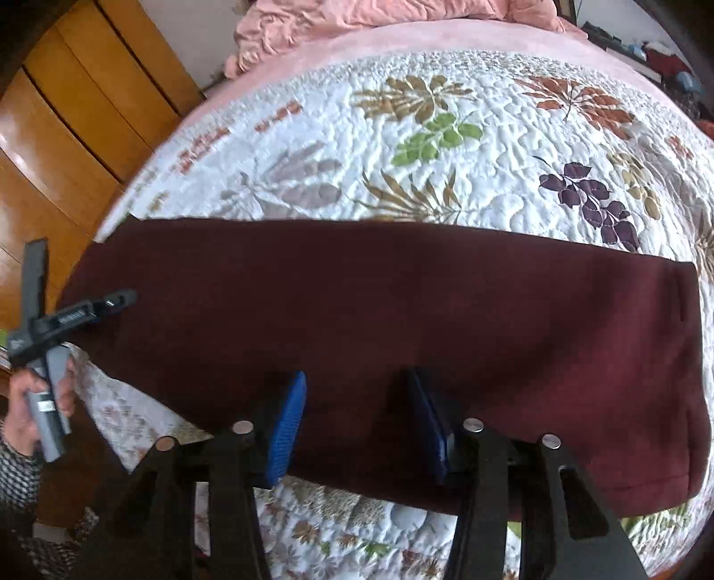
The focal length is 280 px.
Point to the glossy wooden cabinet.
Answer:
[49, 147]

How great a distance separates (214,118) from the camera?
0.462m

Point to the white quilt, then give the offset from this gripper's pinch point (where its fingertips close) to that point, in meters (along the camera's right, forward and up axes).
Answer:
(491,147), offset (0.107, 0.045, 0.162)

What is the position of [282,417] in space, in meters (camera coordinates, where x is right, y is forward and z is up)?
(-0.025, 0.084, -0.037)

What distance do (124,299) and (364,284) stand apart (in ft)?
0.833

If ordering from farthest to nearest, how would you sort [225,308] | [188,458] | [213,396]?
[225,308] > [213,396] > [188,458]

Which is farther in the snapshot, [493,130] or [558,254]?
[493,130]

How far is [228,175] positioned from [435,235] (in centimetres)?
25.8

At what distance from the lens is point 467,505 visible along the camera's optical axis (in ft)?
0.156

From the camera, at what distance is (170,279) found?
0.205 meters

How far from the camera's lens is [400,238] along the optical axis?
153mm

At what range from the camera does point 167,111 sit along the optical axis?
1309 millimetres

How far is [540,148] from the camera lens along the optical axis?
161 mm

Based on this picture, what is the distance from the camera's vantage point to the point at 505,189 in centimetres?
15.5

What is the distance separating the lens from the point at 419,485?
9.6 centimetres

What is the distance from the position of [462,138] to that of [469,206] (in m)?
0.085

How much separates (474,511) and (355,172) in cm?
22.2

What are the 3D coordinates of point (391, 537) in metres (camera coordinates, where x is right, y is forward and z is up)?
(0.015, 0.090, -0.105)

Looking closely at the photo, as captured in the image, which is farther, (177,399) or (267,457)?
(177,399)
